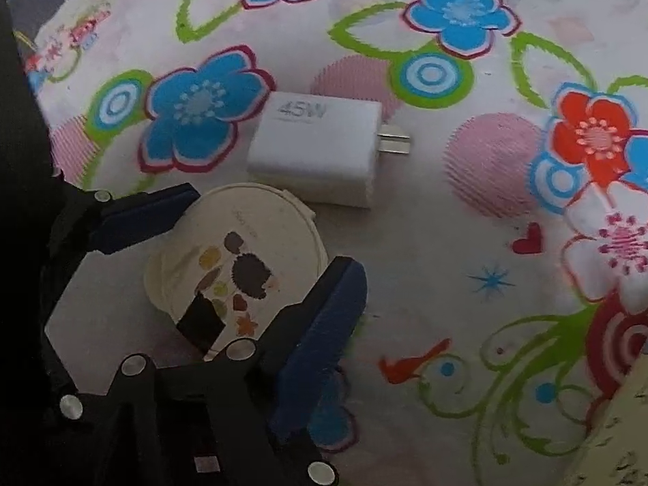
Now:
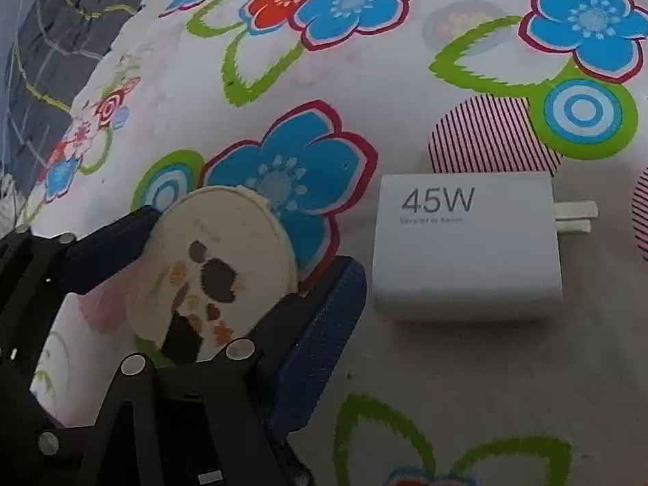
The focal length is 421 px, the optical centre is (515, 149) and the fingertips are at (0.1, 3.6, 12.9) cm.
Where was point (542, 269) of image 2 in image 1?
[358, 164]
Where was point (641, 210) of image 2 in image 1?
[454, 147]
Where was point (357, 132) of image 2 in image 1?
[266, 70]
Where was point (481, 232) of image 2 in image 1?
[324, 133]
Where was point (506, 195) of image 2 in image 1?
[346, 113]
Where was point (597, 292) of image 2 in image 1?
[406, 198]
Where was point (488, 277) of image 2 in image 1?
[321, 160]
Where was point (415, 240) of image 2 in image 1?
[281, 131]
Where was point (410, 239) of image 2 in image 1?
[279, 130]
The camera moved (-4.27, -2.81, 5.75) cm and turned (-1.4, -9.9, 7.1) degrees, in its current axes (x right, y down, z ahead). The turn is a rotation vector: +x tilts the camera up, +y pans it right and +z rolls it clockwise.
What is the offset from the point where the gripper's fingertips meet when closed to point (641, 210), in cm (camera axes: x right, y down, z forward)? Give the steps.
In image 1: (454, 147)
Lens distortion: small
Without the rotation = (454, 147) rotated by (1.4, 9.9, -7.1) degrees = (527, 140)
Disparity in x = 527 − 641 = -114 px
Pixels from centre = 527 − 515 = 12 px
Depth = (focal length × move right − pixels from centre × move ahead) / disparity = (421 × (-4.27) − 12 × 5.75) / (-114) = (-1797.67 − 69) / (-114) = -1866.67 / (-114) = 16.4 cm
Right of the camera ≈ 5.1 cm
Down from the camera ≈ 2.5 cm
Offset = (right, down, depth) − fingertips = (5.1, 2.5, 16.4) − (0.1, 3.6, 12.9) = (5.0, -1.1, 3.5) cm
Between the fingers? no
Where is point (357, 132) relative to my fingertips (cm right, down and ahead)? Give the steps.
In image 1: (266, 70)
Lens distortion: too large to triangulate
Estimated depth ≈ 17.3 cm
Right of the camera ≈ -6.8 cm
Down from the camera ≈ -0.7 cm
Offset = (right, down, depth) − fingertips = (-6.8, -0.7, 17.3) − (0.1, 3.6, 12.9) = (-6.9, -4.3, 4.4) cm
Between the fingers? no
